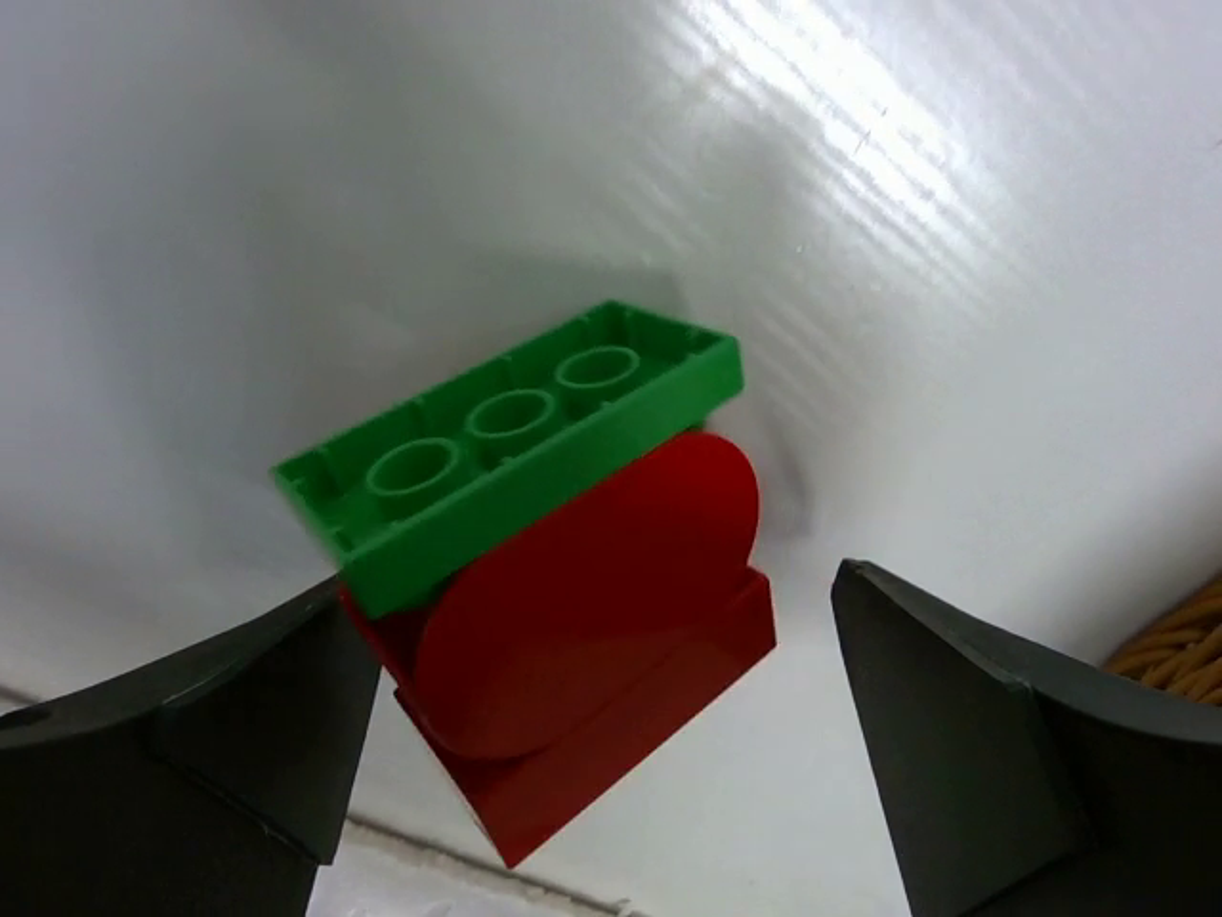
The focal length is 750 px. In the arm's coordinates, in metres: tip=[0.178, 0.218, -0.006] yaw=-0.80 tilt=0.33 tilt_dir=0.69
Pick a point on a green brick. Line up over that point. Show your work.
Green brick: pixel (430, 482)
Where the gripper would land: (610, 576)
Gap right in the picture ≈ -0.023 m
Gap up in the picture ≈ 0.044 m
Picture right, in the arm's axes = (cos(yaw), sin(yaw)) = (cos(-0.80), sin(-0.80)) = (0.697, -0.717)
Picture up, in the arm's axes = (-sin(yaw), cos(yaw)) = (0.717, 0.697)
Move = gap right * picture right + gap up * picture up = -0.023 * (0.697, -0.717) + 0.044 * (0.717, 0.697) = (0.016, 0.047) m
Target = tip + move = (0.178, 0.218) + (0.016, 0.047) = (0.194, 0.265) m
Distance to move = sqrt(0.016^2 + 0.047^2) = 0.050 m
Lined up to begin with (within 0.02 m)? 0.050 >= 0.02, so no
